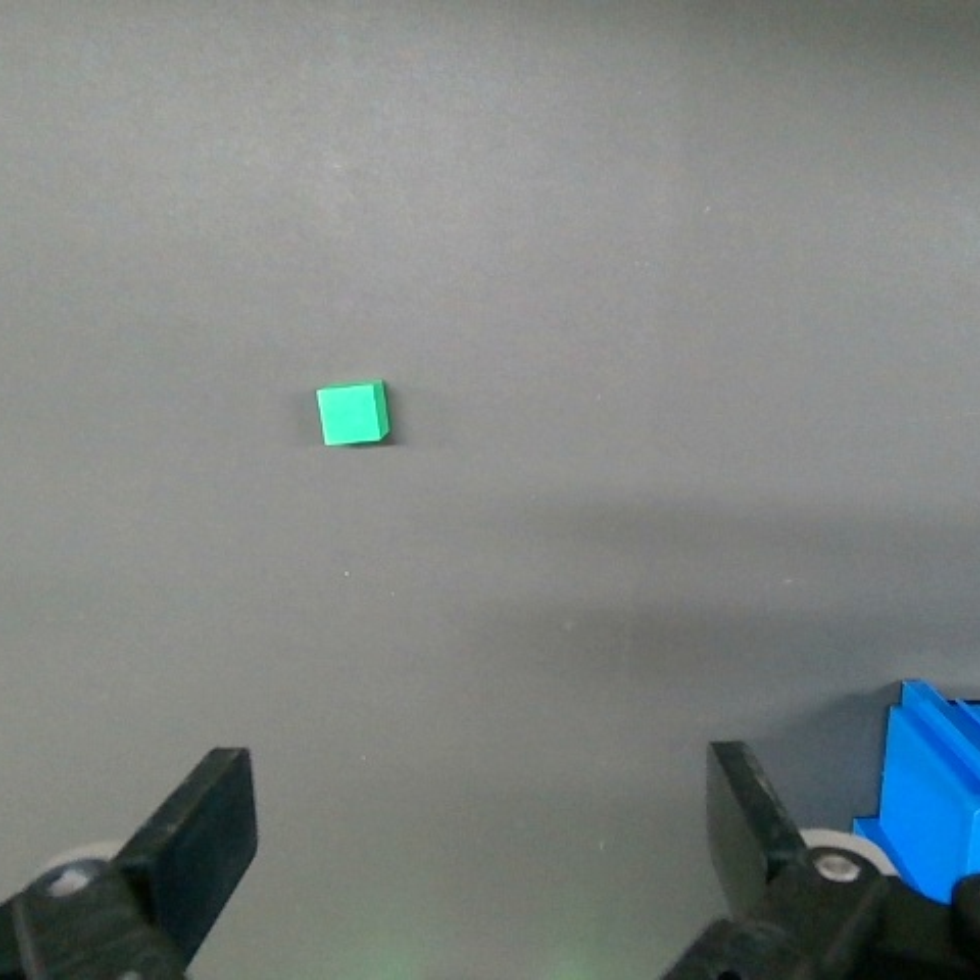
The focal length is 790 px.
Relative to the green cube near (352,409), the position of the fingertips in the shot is lower.
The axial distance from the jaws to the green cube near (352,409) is 13.3 in.
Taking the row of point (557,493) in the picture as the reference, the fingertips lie below it.
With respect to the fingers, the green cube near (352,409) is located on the left.
